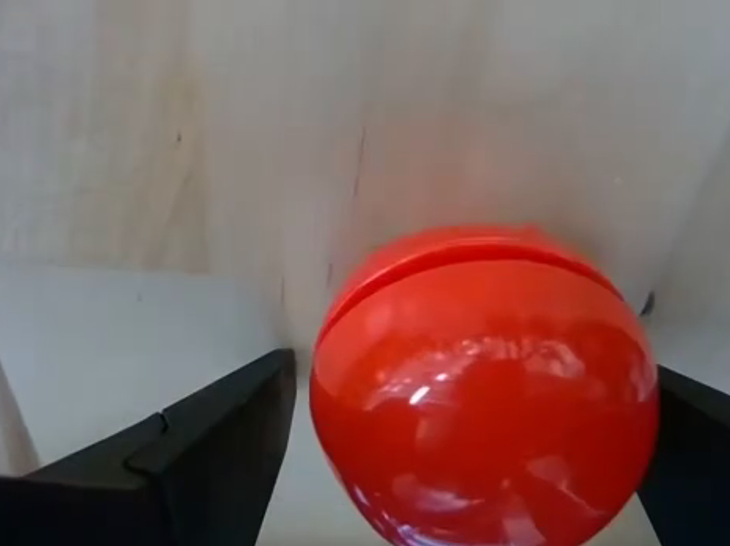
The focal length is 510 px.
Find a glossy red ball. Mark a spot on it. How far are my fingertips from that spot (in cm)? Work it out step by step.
Where the fingertips would meet: at (461, 376), depth ≈ 11.0 cm
Glossy red ball: at (482, 393), depth ≈ 6.6 cm
Forward = object depth - fingertip depth = 6.6 - 11.0 = -4.4 cm
Right of the fingertips ≈ -0.1 cm
Down from the fingertips ≈ -0.5 cm
Total distance = √(forward² + right² + down²) = √((-4.4)² + (-0.1)² + (-0.5)²) = 4.4 cm
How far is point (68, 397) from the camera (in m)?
0.11
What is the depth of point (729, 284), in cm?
10.5
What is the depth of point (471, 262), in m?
0.07
